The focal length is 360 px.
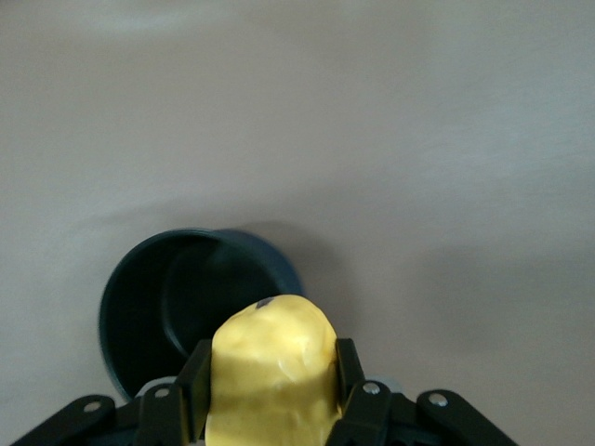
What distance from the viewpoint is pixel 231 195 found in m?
0.36

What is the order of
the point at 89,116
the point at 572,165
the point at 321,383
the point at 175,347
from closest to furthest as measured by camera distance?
1. the point at 321,383
2. the point at 572,165
3. the point at 175,347
4. the point at 89,116

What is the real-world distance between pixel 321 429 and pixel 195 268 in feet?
0.87

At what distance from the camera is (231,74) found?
355 millimetres

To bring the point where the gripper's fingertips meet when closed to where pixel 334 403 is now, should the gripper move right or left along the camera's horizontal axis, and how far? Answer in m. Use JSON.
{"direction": "right", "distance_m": 0.024}

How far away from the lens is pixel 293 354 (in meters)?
0.13

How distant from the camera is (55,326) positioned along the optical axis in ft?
1.33

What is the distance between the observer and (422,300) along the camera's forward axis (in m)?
0.33

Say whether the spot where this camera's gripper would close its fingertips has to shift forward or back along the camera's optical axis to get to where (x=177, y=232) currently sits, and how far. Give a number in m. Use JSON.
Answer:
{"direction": "forward", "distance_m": 0.110}

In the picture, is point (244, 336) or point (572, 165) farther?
point (572, 165)

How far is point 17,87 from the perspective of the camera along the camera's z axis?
15.74 inches

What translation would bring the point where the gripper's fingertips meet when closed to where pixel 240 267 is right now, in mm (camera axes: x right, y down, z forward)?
(-48, -17, 193)

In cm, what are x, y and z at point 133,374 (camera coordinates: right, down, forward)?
(-14.5, 13.1, 31.0)

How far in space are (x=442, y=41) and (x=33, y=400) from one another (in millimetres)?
582

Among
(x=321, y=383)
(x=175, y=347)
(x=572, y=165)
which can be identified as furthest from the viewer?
(x=175, y=347)

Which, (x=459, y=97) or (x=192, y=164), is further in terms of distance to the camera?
(x=192, y=164)

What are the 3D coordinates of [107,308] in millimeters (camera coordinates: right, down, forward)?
(-158, 69, 293)

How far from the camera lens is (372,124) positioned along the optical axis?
1.090ft

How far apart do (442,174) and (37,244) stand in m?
0.44

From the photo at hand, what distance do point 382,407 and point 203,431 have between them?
72 millimetres

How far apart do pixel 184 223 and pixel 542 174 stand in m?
0.34

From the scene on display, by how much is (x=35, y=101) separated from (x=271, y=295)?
13.36 inches

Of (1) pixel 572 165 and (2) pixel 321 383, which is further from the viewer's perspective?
(1) pixel 572 165

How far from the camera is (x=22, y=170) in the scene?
403 millimetres

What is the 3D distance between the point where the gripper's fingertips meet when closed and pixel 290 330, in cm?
3.4

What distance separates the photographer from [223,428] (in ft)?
0.43

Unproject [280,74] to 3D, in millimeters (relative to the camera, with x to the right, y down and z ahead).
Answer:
(-19, -145, 346)
